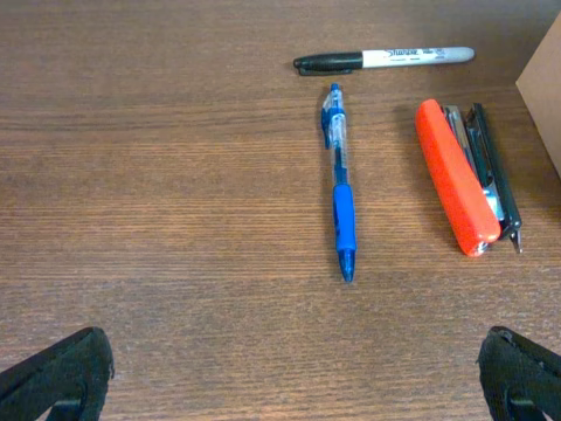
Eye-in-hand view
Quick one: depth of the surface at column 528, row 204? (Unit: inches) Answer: Approximately 8.7 in.
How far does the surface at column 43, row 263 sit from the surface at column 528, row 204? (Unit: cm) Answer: I'd say 28.4 cm.
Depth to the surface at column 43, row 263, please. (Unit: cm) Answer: Estimated at 21.7 cm.
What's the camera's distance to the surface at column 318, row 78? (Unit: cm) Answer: The surface at column 318, row 78 sits about 28.2 cm away.
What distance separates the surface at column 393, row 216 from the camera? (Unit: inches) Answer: Depth: 8.7 in.
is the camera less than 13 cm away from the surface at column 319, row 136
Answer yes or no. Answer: no
